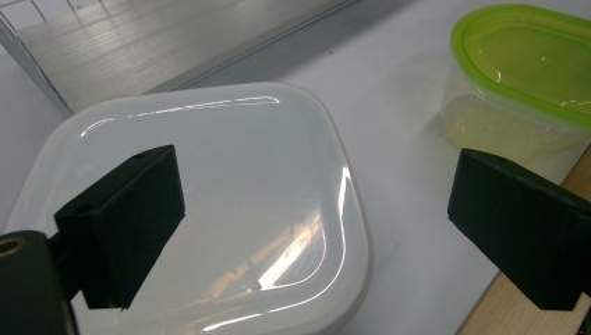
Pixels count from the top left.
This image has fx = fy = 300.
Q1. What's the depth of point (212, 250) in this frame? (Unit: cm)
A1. Approximately 16.4 centimeters.

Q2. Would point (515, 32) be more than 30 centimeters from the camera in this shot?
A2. no

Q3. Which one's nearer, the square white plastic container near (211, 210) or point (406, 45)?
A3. It looks like the square white plastic container near (211, 210) is nearer.

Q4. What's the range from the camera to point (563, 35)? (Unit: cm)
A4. Depth: 18.7 centimeters.

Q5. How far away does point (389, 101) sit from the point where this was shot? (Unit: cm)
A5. Maybe 23.5 centimeters.

